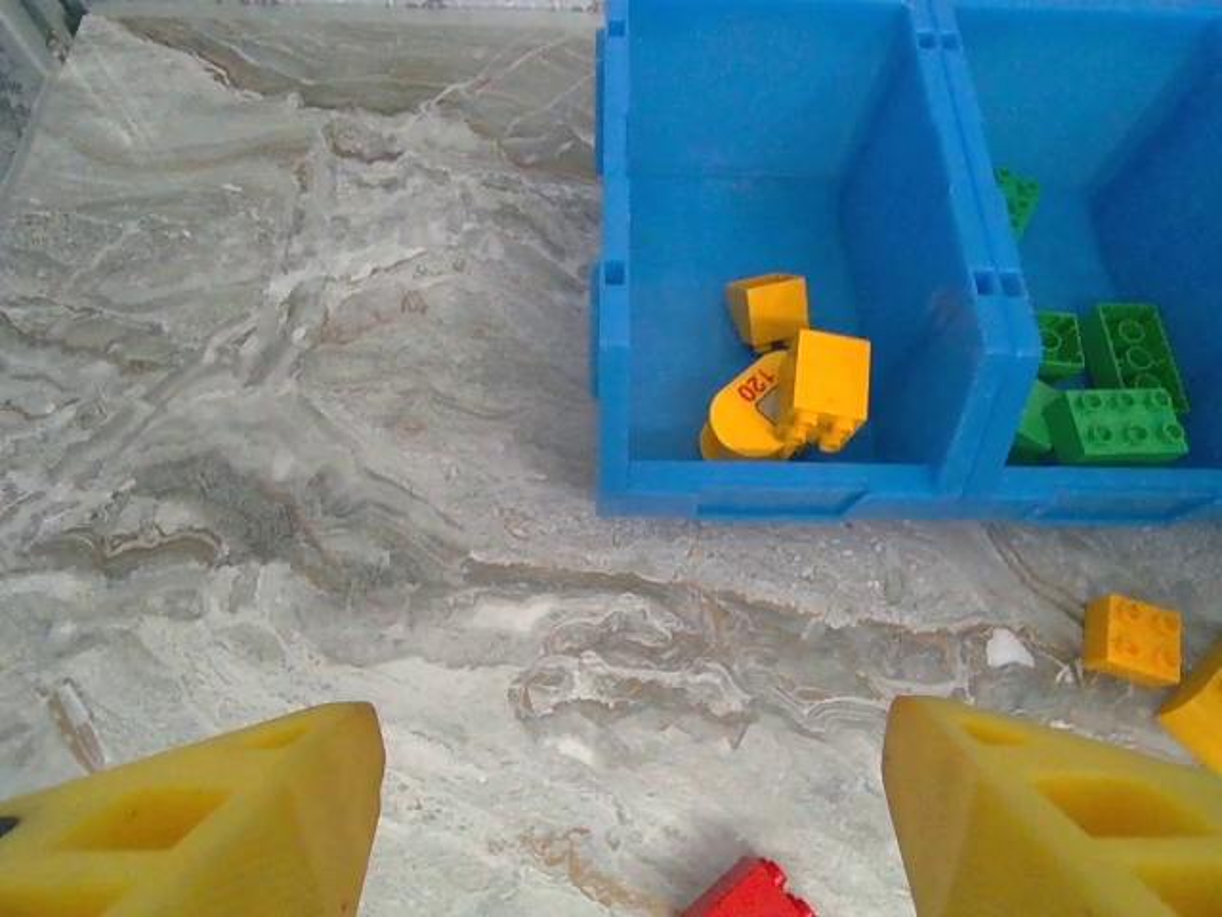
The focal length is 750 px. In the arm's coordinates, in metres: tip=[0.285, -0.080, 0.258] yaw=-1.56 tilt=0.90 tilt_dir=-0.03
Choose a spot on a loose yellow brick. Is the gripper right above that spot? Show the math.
Loose yellow brick: at (1133, 639)
Where the gripper would land: (598, 798)
Gap right in the picture ~ 0.233 m
Gap up in the picture ~ 0.063 m
Picture right, in the arm's axes = (cos(yaw), sin(yaw)) = (cos(-1.56), sin(-1.56)) = (0.011, -1.000)
Picture up, in the arm's axes = (-sin(yaw), cos(yaw)) = (1.000, 0.011)
Move = gap right * picture right + gap up * picture up = 0.233 * (0.011, -1.000) + 0.063 * (1.000, 0.011) = (0.066, -0.232) m
Target = tip + move = (0.285, -0.080) + (0.066, -0.232) = (0.351, -0.312) m
Distance to move = sqrt(0.066**2 + (-0.232)**2) = 0.241 m
Lined up (within 0.02 m)? 0.241 >= 0.02, so no
